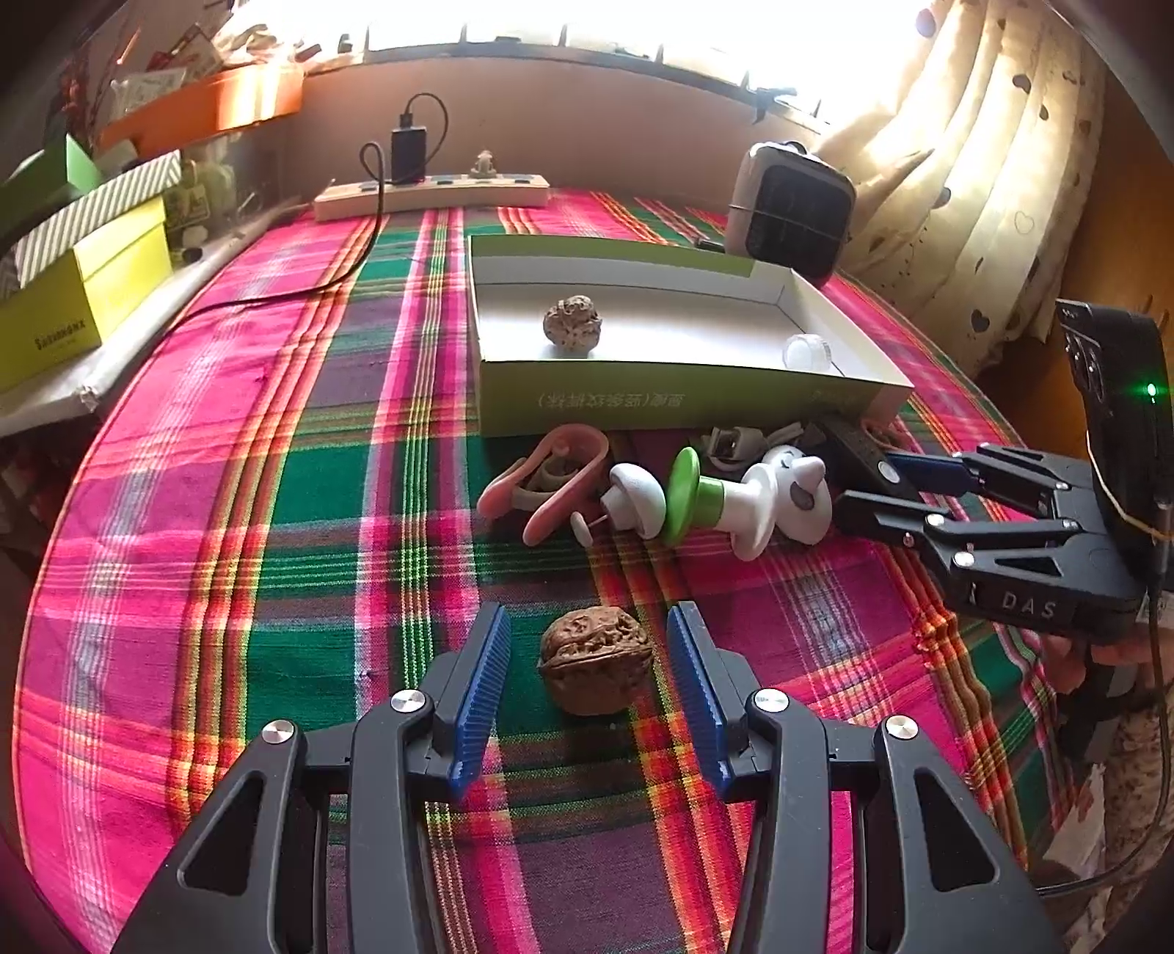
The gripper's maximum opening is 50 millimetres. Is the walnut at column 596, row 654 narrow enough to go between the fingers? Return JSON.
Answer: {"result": true}
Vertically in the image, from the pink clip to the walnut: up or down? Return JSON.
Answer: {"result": "down"}
